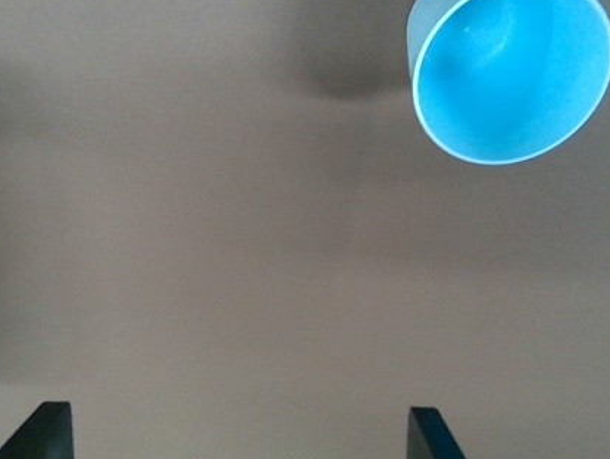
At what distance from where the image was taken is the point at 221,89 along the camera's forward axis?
0.309 metres

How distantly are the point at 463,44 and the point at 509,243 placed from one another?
138mm

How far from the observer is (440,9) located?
22.7 cm

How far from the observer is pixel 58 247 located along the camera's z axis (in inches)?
14.34

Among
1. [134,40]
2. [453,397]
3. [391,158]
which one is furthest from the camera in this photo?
[453,397]

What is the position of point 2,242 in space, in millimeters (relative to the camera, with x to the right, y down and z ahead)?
(-197, 8, 360)

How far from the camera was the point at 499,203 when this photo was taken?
0.358 meters

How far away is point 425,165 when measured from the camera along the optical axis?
34.2 cm

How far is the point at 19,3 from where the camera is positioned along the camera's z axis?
27.9 centimetres

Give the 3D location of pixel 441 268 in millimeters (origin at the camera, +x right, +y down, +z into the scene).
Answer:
(91, 26, 385)

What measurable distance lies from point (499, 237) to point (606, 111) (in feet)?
0.316

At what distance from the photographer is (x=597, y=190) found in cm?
35.5

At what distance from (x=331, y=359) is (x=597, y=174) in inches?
8.62

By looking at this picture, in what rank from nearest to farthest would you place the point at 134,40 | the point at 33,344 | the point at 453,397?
the point at 134,40 → the point at 33,344 → the point at 453,397

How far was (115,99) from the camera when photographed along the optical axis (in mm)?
310

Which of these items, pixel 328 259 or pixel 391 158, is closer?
pixel 391 158

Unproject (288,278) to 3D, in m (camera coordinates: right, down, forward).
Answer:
(-0.011, 0.033, 0.386)

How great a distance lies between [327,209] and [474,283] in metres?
0.118

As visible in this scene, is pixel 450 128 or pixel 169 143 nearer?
pixel 450 128

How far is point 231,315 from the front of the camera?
15.86 inches

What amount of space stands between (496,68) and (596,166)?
9.9cm

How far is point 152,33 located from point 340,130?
0.115 metres
